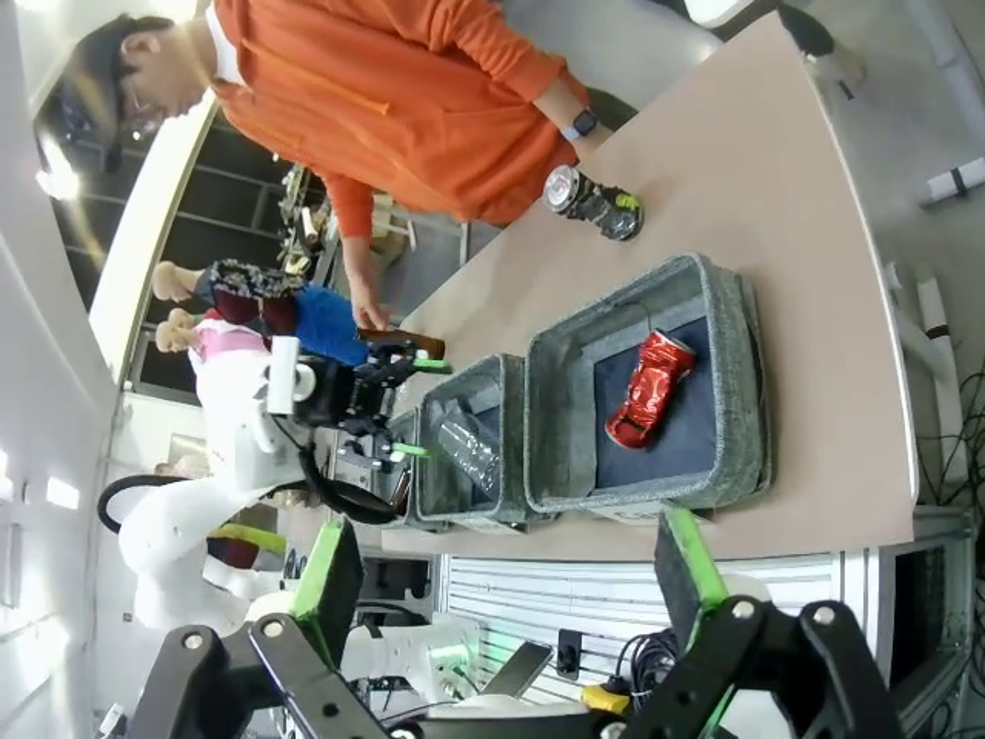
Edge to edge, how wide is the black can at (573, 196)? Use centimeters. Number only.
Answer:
4.8
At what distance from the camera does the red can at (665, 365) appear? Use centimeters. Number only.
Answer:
53.8
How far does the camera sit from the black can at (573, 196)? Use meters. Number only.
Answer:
0.618
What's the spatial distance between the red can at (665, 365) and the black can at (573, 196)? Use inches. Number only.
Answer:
9.0
